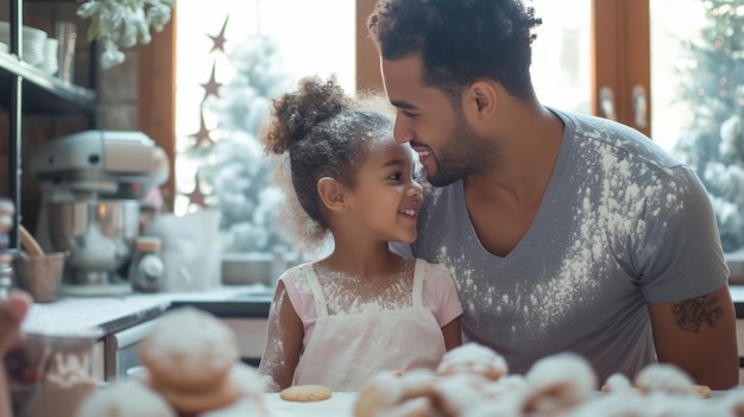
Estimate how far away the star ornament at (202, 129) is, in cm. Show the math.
Opposite edges: (200, 111), (213, 144)
Real span: about 13.2 cm
Span in the image = sqrt((213 - 200)^2 + (144 - 111)^2) = 35 px
Focal length: about 800 px
Depth = focal length * real span / span in the image = 800 * 13.2 / 35 = 301.7 cm
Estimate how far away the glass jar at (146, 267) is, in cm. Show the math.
Opposite edges: (152, 236), (143, 292)
Real span: about 18.5 cm
Span in the image = sqrt((152 - 143)^2 + (292 - 236)^2) = 57 px
Depth = focal length * real span / span in the image = 800 * 18.5 / 57 = 259.6 cm
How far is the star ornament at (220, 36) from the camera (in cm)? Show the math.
Opposite edges: (227, 14), (224, 52)
Real span: about 14.6 cm
Span in the image = sqrt((227 - 224)^2 + (52 - 14)^2) = 38 px
Depth = focal length * real span / span in the image = 800 * 14.6 / 38 = 307.4 cm
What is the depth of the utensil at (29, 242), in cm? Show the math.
Opposite edges: (18, 225), (43, 255)
Real span: about 10.8 cm
Span in the image = sqrt((43 - 18)^2 + (255 - 225)^2) = 39 px
Depth = focal length * real span / span in the image = 800 * 10.8 / 39 = 221.5 cm
